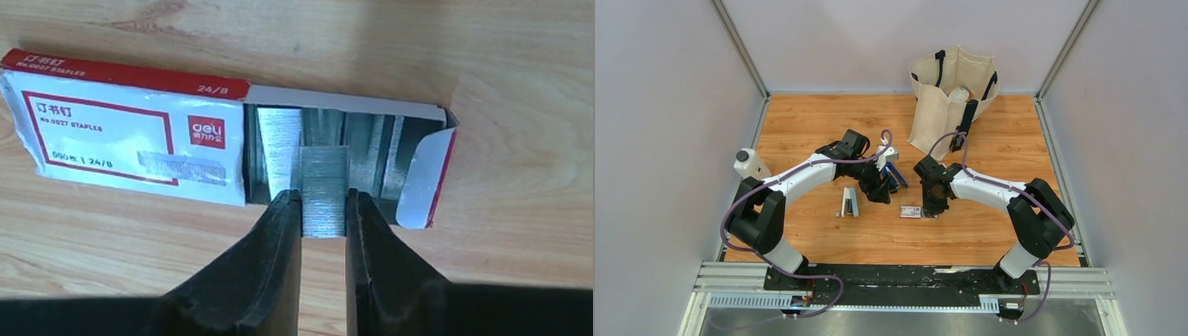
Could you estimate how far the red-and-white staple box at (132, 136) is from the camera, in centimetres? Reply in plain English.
Close to 14.8 cm.
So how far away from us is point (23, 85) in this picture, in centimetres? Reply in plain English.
Roughly 14.4 cm from the viewpoint.
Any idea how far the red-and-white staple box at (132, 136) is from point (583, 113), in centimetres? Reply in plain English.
About 12.1 cm apart.
